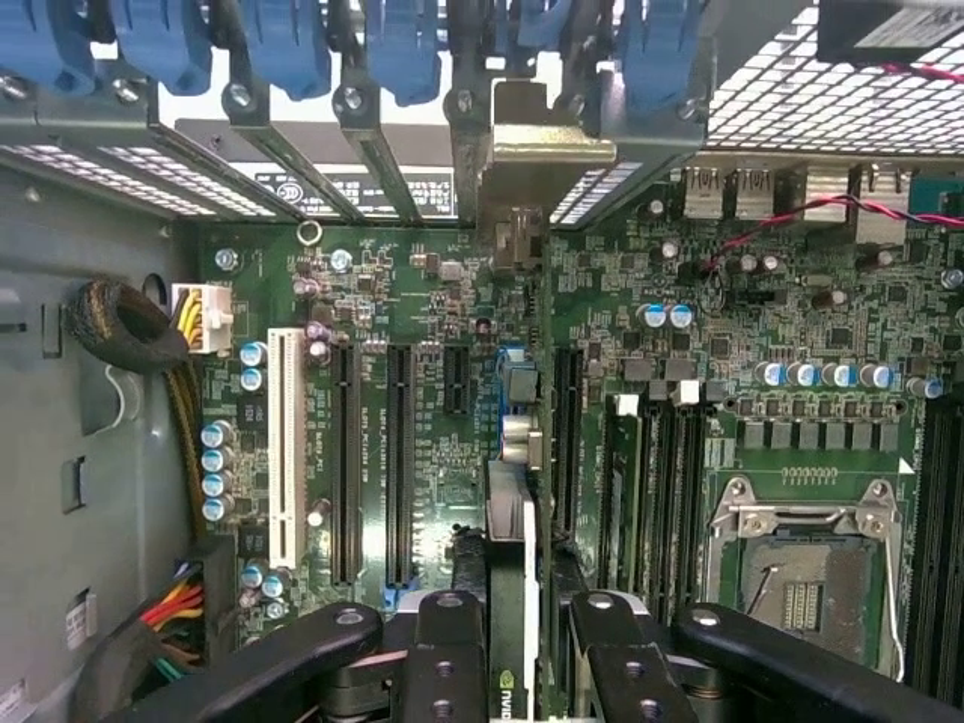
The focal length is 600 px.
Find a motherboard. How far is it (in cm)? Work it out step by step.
Location: (714, 414)
Edges: (204, 403), (921, 439)
Span in the image = √((921 − 204)² + (439 − 403)²) = 718 px
Physical span ≈ 27.3 cm
Distance = focal length × physical span ÷ span in the image = 600 × 27.3 ÷ 718 = 22.8 cm
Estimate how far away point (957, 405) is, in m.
0.218
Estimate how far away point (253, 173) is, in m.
0.147
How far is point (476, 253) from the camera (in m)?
0.217
